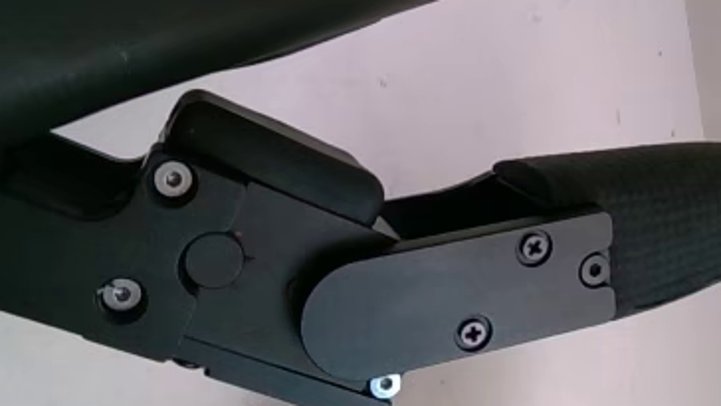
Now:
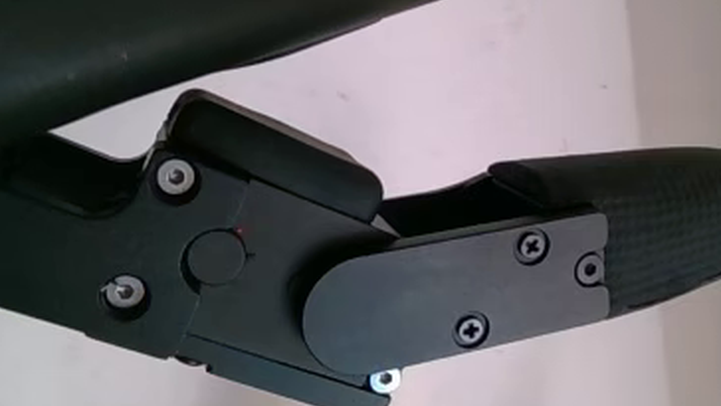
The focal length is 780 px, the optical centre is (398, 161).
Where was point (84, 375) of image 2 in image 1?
[133, 368]
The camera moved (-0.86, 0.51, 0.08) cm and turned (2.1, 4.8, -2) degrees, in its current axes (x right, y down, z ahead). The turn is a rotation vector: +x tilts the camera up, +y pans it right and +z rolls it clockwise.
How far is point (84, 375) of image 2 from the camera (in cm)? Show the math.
Same point in image 1: (133, 368)
Lens distortion: small
With the camera's turn undone = (133, 368) rotated by (-2.1, -4.8, 2) degrees = (47, 395)
Disparity in x = 47 - 84 = -37 px
Pixels from centre = 47 - 398 = -351 px
Depth = (focal length * move right - pixels from centre * move ahead) / disparity = (780 * (-0.86) - (-351) * 0.08) / (-37) = (-670.8 - (-28.08)) / (-37) = -642.72 / (-37) = 17.4 cm
